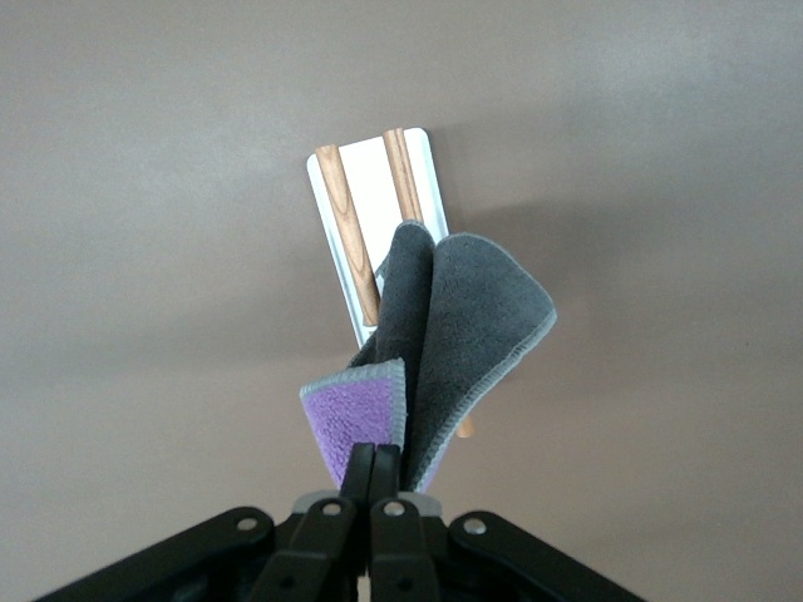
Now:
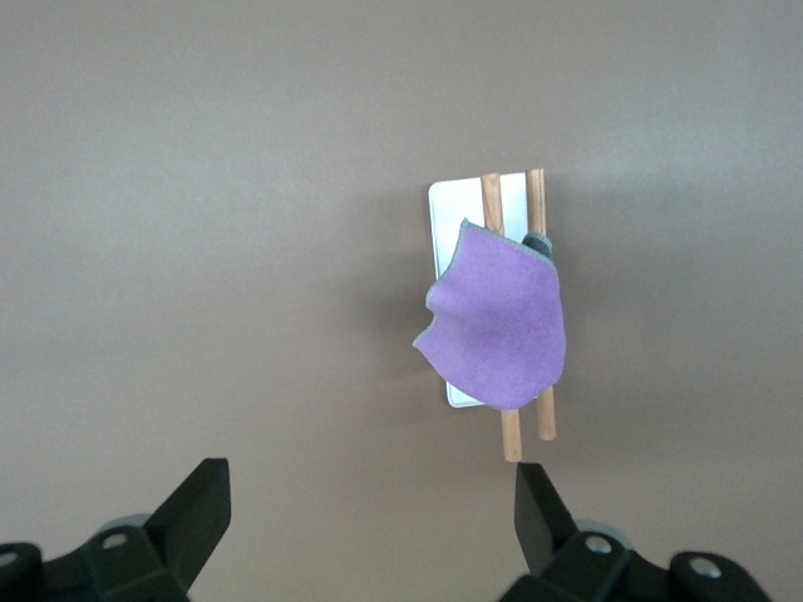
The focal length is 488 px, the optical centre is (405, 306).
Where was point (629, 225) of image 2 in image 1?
[554, 170]
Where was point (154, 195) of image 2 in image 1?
[8, 209]
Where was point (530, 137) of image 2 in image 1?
[417, 80]
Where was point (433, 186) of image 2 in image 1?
[309, 158]
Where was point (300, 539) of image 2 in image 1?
hidden
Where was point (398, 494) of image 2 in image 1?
hidden
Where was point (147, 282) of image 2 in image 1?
[27, 305]
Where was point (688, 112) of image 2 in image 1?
[611, 18]
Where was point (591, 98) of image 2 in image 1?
[485, 20]
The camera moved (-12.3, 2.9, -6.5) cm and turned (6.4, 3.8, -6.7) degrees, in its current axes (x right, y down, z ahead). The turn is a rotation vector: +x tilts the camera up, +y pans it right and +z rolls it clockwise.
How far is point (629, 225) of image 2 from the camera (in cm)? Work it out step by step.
In image 1: (554, 170)
Lens distortion: small
Corrected for the turn = (554, 170) rotated by (-6.4, -3.8, 6.7) degrees = (527, 245)
Parallax in x = 527 − 629 = -102 px
Pixels from centre = 527 − 405 = 122 px
Depth = (focal length × move right − pixels from centre × move ahead) / parallax = (488 × (-12.3) − 122 × (-6.5)) / (-102) = (-6002.4 − (-793)) / (-102) = -5209.4 / (-102) = 51.1 cm
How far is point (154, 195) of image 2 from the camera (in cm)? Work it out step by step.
In image 1: (8, 209)
Lens distortion: small
Corrected for the turn = (8, 209) rotated by (-6.4, -3.8, 6.7) degrees = (-28, 212)
Parallax in x = -28 − 154 = -182 px
Pixels from centre = -28 − 405 = -433 px
Depth = (focal length × move right − pixels from centre × move ahead) / parallax = (488 × (-12.3) − (-433) × (-6.5)) / (-182) = (-6002.4 − 2814.5) / (-182) = -8816.9 / (-182) = 48.4 cm
